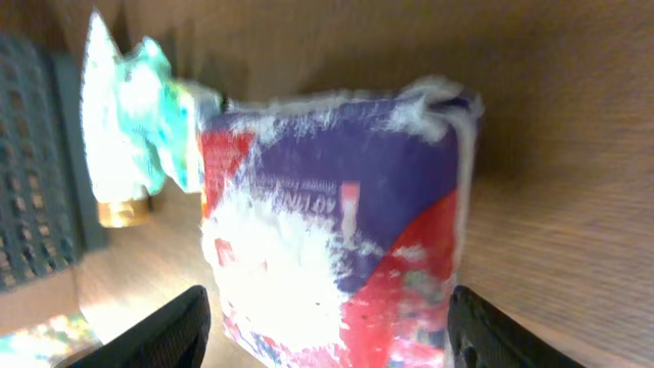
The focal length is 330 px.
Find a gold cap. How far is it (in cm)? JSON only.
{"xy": [121, 214], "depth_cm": 34.8}
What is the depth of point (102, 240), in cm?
54.9
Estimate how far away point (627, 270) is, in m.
0.104
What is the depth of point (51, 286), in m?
0.823
